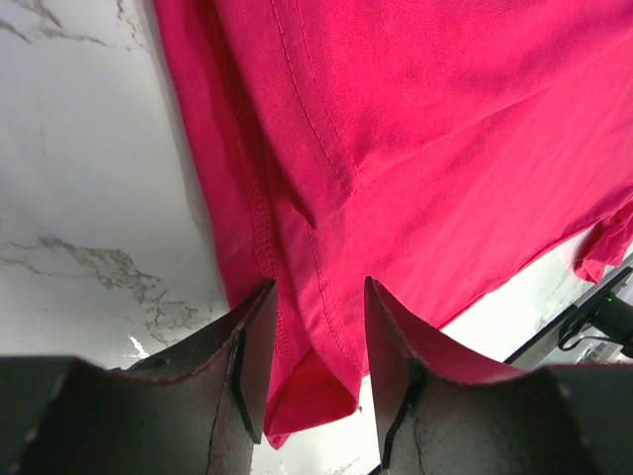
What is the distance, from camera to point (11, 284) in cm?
9.5

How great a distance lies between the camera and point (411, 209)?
0.174 metres

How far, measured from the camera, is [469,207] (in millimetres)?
202

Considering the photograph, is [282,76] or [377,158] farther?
[377,158]

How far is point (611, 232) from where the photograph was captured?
0.392 m

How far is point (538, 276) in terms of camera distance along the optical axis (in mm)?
372

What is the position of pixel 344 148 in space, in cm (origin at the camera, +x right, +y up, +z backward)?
(0.7, 2.7, -11.5)

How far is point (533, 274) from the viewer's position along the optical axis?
0.358 metres

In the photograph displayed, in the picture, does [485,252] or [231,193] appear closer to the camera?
[231,193]

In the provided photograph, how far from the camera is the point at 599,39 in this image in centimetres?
16.8

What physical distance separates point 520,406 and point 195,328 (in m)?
0.124

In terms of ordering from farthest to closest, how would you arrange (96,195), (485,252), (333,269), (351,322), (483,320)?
1. (483,320)
2. (485,252)
3. (351,322)
4. (333,269)
5. (96,195)

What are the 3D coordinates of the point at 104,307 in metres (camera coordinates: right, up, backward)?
(-0.065, -0.020, -0.114)

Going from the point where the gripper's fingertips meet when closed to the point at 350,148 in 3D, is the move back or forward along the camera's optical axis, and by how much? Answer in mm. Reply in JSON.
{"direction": "back", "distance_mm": 29}

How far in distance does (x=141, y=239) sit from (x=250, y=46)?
0.197ft

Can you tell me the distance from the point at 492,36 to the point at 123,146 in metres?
0.127

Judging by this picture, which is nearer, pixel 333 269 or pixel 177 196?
pixel 177 196

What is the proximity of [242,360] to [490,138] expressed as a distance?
150 mm

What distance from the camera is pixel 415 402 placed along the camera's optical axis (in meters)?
0.063

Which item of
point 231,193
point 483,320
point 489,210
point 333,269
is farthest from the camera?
point 483,320

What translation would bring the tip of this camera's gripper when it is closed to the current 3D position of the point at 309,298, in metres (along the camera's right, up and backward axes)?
(-0.004, -0.006, -0.010)

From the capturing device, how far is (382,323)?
99 mm

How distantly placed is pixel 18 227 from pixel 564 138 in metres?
0.259

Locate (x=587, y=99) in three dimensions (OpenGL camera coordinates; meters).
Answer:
(0.149, 0.078, -0.215)

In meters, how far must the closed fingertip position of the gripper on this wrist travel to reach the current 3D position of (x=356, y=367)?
0.071

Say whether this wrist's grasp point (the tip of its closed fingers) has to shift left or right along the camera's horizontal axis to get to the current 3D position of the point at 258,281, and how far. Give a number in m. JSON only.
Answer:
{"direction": "left", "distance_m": 0.022}
